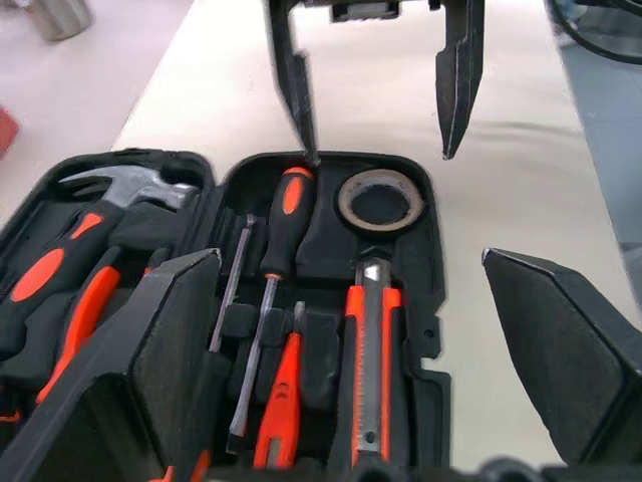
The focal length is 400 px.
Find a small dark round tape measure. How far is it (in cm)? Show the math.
Position in the image: (377, 178)
Edges: (338, 201), (422, 201)
Apparent size = 422 − 338 = 84 px
True size ≈ 5.3 cm
Depth = focal length × true size / apparent size = 400 × 5.3 / 84 = 25.2 cm
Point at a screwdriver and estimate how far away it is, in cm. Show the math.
Position in the image: (291, 208)
Edges: (238, 446), (300, 168)
Apparent size = √((300 − 238)² + (446 − 168)²) = 285 px
True size ≈ 17.2 cm
Depth = focal length × true size / apparent size = 400 × 17.2 / 285 = 24.1 cm
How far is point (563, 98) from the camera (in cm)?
31.5
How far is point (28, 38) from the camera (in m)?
0.47
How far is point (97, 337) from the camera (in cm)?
6.3
